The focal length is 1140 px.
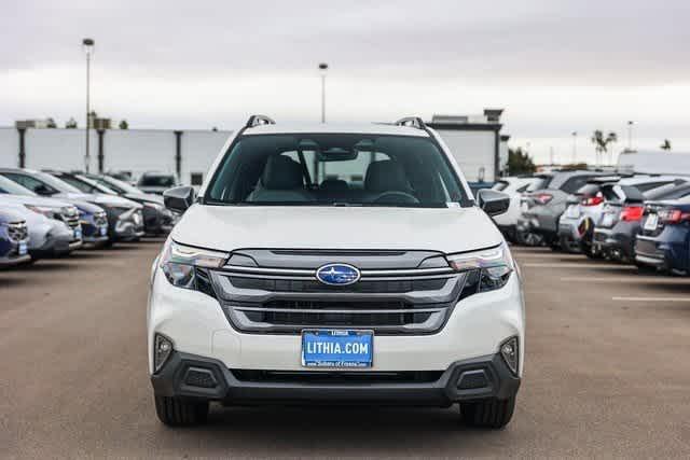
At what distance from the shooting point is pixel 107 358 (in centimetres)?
886

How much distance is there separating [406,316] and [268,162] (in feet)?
7.00

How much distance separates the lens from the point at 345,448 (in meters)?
5.95

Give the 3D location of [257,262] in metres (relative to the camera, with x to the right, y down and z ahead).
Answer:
(-0.43, 0.16, 5.62)

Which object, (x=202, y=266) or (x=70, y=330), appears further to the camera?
(x=70, y=330)

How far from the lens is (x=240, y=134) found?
25.1 ft

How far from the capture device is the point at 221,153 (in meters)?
7.37

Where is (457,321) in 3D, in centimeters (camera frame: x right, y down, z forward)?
(56, 45, 562)

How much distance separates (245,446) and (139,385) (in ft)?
6.22

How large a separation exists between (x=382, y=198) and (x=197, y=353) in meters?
1.94

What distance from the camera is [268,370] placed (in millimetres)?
5539

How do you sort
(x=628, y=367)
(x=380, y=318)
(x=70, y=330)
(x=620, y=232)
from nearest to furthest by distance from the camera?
(x=380, y=318) → (x=628, y=367) → (x=70, y=330) → (x=620, y=232)

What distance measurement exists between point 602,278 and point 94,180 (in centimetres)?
1530

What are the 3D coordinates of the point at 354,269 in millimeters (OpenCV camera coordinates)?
(45, 196, 5586)

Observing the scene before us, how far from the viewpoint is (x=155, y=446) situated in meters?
5.94

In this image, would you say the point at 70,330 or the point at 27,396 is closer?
the point at 27,396

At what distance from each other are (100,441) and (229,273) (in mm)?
1245

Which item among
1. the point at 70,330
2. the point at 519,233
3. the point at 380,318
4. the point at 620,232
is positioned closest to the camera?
the point at 380,318

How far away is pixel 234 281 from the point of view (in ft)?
18.5

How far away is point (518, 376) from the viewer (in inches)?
231

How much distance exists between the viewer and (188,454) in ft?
19.0

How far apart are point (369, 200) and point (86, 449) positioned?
235cm

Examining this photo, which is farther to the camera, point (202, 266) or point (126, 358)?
point (126, 358)
